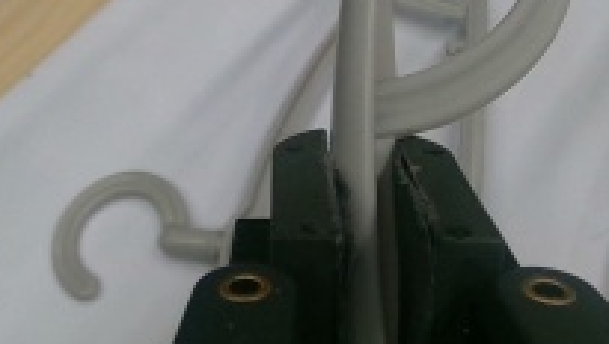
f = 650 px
| estimated depth of the point at x=200, y=209 | 30.5 centimeters |
| estimated depth of the point at x=378, y=155 | 11.0 centimeters |
| estimated depth of the point at x=236, y=114 | 33.0 centimeters |
| estimated depth of the point at x=239, y=25 | 36.1 centimeters |
| estimated depth of the point at x=521, y=203 | 28.5 centimeters |
| estimated depth of the point at x=188, y=134 | 32.7 centimeters |
